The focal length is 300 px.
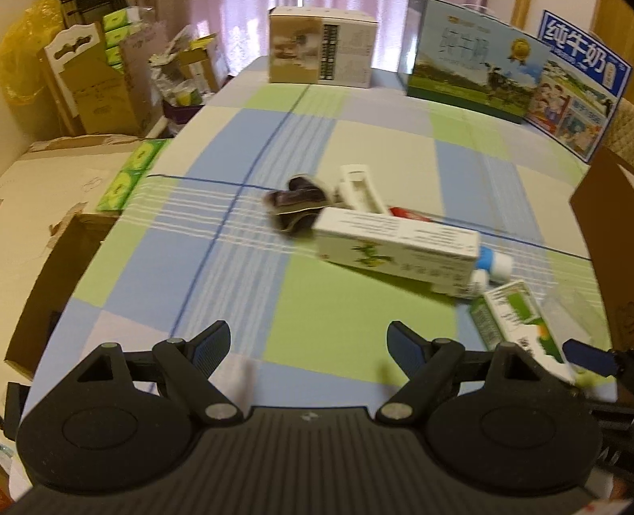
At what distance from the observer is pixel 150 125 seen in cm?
94.0

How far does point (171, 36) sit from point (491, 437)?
161.1cm

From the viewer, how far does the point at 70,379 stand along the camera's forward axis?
2.33 inches

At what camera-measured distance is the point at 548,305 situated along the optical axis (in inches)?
9.53

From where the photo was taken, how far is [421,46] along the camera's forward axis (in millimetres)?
397

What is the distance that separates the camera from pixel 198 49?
0.752 meters

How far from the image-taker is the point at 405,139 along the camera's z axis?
1.269 feet

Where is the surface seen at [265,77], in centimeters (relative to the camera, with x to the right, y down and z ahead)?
(-9.6, -33.8, 48.6)

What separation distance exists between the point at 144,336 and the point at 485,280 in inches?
11.07

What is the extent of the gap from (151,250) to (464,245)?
0.267 metres

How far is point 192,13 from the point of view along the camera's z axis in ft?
3.436

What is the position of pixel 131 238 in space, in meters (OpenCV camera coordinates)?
(-0.184, -0.018, 0.257)

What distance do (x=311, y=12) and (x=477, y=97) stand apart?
34.8 cm

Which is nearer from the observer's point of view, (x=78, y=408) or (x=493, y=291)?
(x=78, y=408)

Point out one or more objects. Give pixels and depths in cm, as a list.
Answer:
- checked tablecloth [350, 319]: 22.8 cm
- white plastic holder [362, 190]: 27.7 cm
- beige box [322, 48]: 41.7 cm

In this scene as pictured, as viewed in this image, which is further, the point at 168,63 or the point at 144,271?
the point at 168,63

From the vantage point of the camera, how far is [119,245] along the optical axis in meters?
0.251
